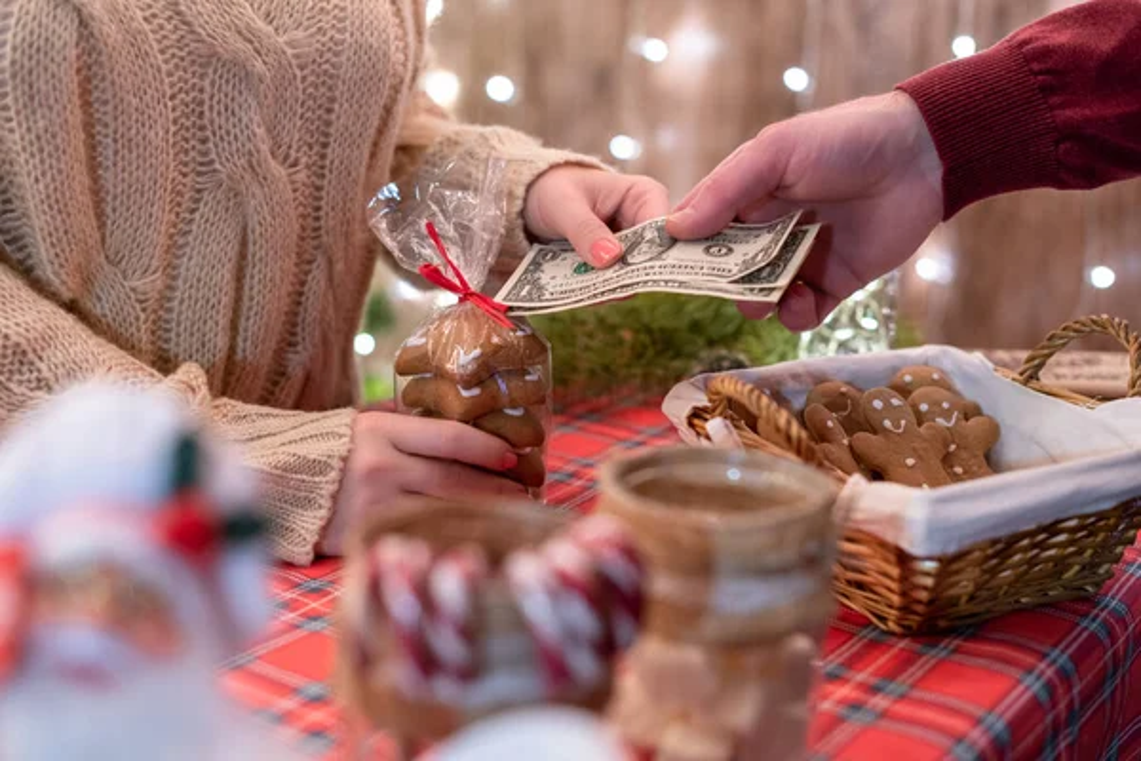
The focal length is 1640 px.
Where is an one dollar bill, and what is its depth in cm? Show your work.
Position in the image: (734, 290)
Edges: (510, 312), (803, 263)
Apparent size = sqrt((803 - 510)^2 + (312 - 263)^2) = 297 px
True size ≈ 14.5 cm
Depth = focal length * true size / apparent size = 1640 * 14.5 / 297 = 80.1 cm
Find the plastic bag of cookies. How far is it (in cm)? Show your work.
Position in the image: (472, 328)
Edges: (423, 179), (533, 495)
Apparent size = sqrt((533 - 423)^2 + (495 - 179)^2) = 335 px
True size ≈ 16.9 cm
Depth = focal length * true size / apparent size = 1640 * 16.9 / 335 = 82.7 cm
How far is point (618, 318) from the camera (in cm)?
112.5
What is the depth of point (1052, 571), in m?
0.723
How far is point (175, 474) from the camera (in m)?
0.489
